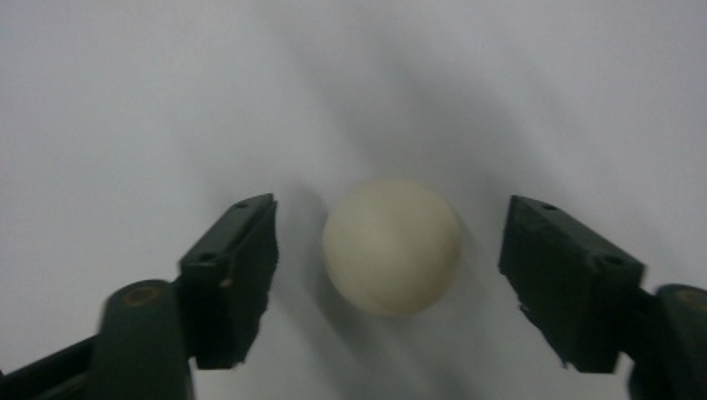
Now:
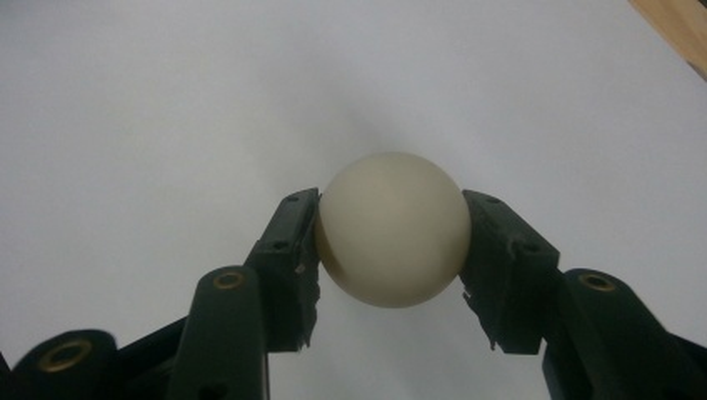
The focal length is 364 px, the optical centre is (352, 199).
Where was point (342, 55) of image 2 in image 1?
out of view
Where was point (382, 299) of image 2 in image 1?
moved
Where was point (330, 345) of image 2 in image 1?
[346, 121]
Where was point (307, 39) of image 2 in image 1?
out of view
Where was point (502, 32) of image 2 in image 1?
out of view
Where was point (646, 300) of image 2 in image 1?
out of view
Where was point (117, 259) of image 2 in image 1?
out of view
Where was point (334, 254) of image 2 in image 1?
moved
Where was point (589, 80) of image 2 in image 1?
out of view
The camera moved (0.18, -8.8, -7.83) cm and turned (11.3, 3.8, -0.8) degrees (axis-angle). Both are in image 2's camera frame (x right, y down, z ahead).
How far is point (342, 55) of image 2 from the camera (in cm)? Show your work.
Match in image 1: out of view, so can't triangulate
Depth ≈ 26.4 cm
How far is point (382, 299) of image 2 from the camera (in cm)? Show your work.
Match in image 1: it moved, so can't triangulate
Depth ≈ 8.6 cm
